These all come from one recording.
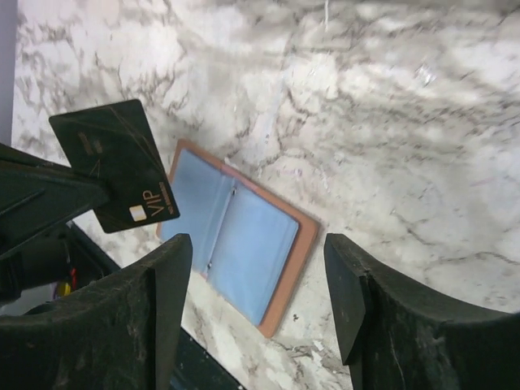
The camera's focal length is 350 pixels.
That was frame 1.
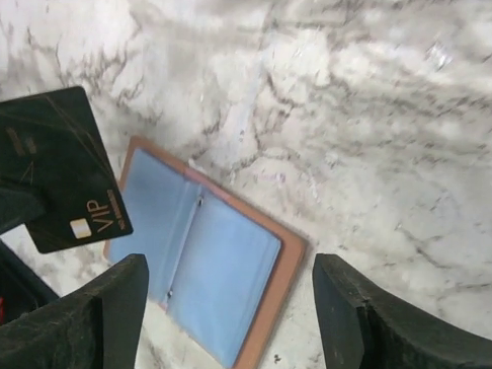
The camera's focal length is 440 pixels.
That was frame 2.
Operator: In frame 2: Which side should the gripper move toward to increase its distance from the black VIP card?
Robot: right
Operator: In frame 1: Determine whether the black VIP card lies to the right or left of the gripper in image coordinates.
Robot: left
